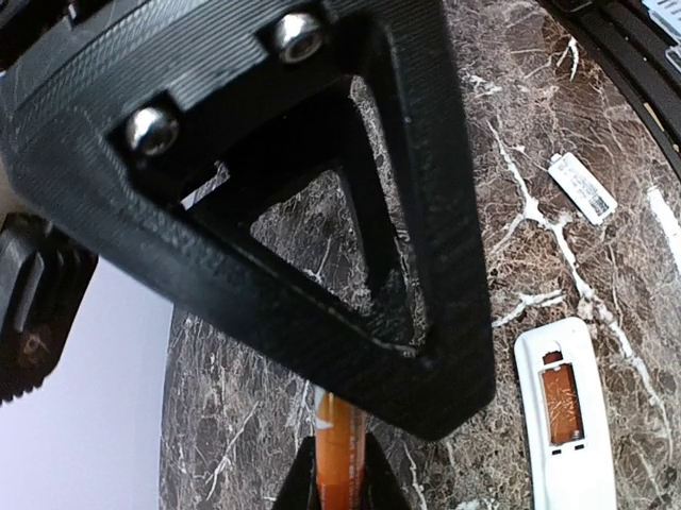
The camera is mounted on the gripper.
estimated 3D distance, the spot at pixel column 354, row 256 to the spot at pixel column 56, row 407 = 52.1 centimeters
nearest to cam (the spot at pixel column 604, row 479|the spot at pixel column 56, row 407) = The spot at pixel column 604, row 479
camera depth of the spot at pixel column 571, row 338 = 17.5 centimeters
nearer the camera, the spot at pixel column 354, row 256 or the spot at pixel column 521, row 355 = The spot at pixel column 521, row 355
